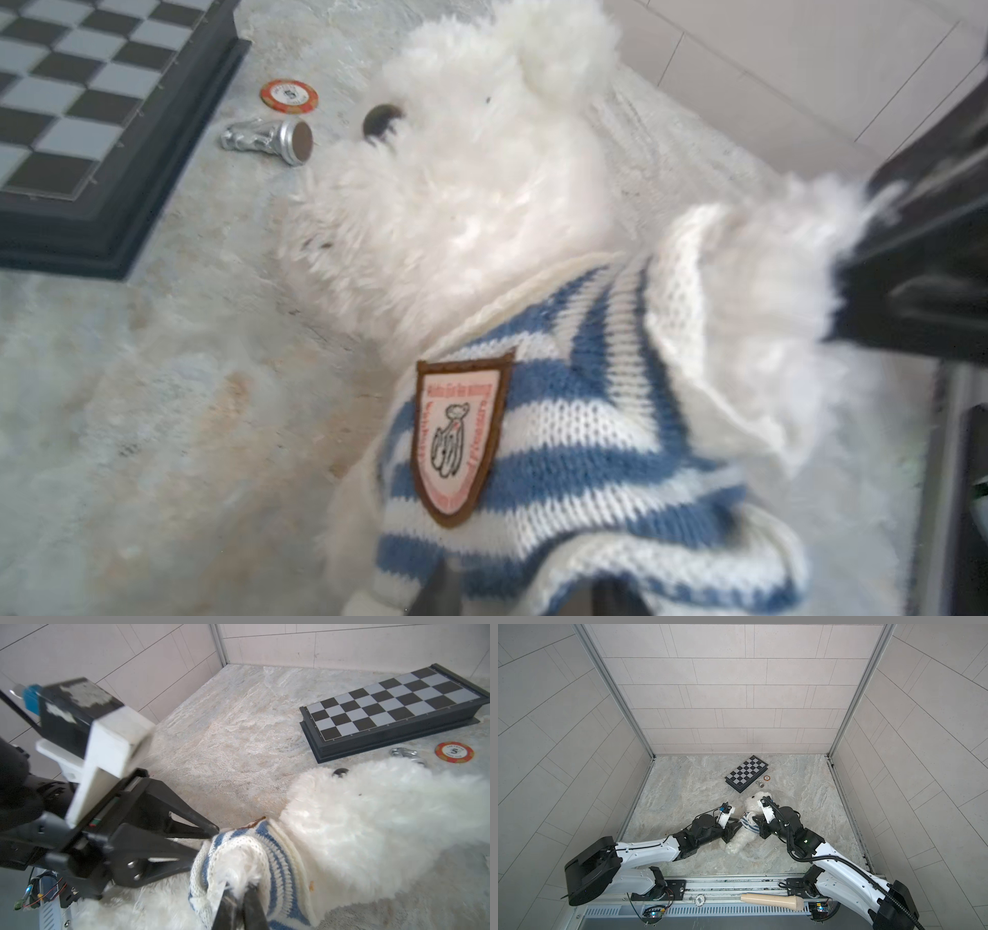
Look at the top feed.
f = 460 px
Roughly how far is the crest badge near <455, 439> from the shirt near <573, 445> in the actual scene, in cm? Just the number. 3.3
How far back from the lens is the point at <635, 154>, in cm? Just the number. 45.5
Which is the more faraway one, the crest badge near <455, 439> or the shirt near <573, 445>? crest badge
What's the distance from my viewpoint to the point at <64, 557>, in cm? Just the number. 18.2
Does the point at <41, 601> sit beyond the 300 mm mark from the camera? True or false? false
